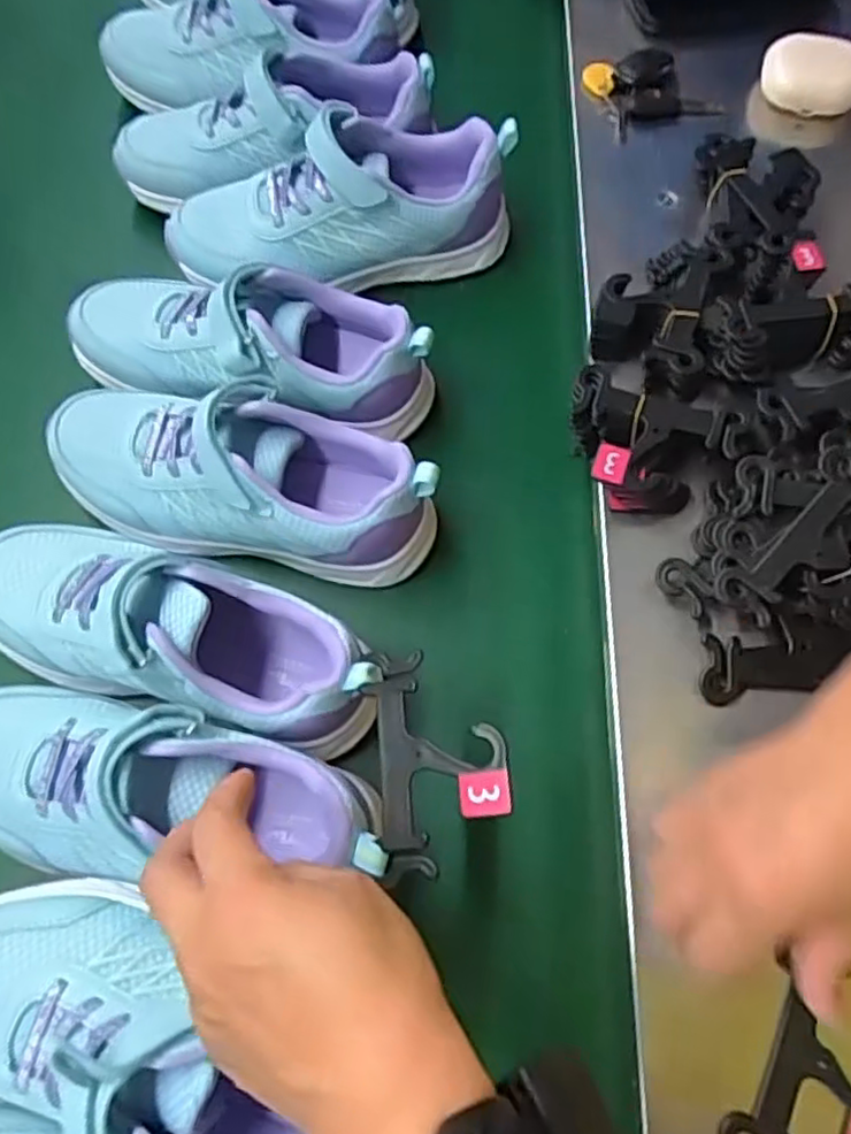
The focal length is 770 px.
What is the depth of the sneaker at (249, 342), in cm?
49.1
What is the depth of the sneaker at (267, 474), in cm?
45.5
